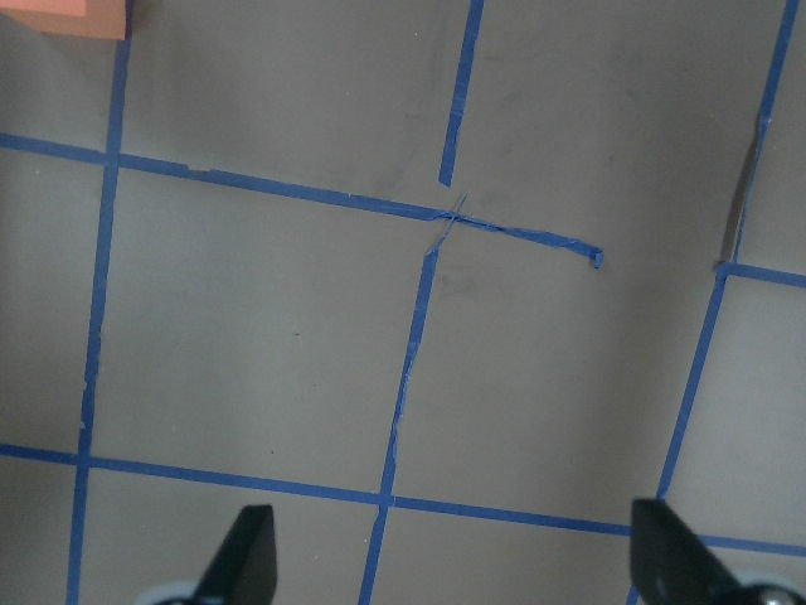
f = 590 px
- Find the left/right offset of the orange block @ (x=110, y=25) relative to the tips of the gripper. Use a full sentence.
- The left-right offset of the orange block @ (x=110, y=25) with respect to the end effector is 213 millimeters to the left.
